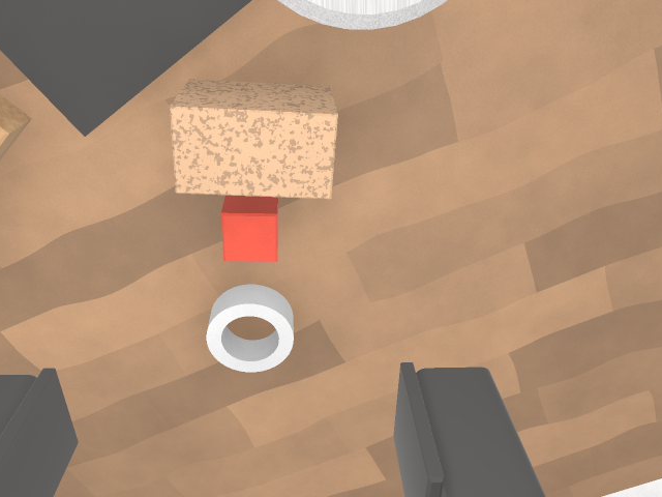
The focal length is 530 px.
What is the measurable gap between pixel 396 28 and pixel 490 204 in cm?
10.4

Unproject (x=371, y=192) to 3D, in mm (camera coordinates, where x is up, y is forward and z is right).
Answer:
(29, 276, 21)

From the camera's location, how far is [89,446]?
1.158 feet

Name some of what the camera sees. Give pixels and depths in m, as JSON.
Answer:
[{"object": "box", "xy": [253, 139], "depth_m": 0.207}, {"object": "cube", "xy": [249, 229], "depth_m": 0.252}]

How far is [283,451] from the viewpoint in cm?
36.8

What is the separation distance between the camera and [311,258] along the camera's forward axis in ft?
0.961

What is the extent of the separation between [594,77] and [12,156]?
28.1cm

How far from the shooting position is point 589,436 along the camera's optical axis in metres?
0.381

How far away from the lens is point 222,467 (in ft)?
1.219

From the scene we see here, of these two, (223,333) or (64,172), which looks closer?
(64,172)

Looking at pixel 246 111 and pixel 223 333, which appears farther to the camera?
pixel 223 333

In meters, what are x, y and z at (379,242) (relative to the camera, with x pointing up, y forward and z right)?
(0.003, 0.291, 0.026)

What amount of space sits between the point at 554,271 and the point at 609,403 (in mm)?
123

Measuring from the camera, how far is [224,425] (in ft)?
1.153

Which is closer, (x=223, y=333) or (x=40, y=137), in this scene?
(x=40, y=137)

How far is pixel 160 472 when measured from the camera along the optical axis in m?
0.370

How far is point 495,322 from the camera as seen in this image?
0.324 m

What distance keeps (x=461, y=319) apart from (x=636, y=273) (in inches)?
4.06
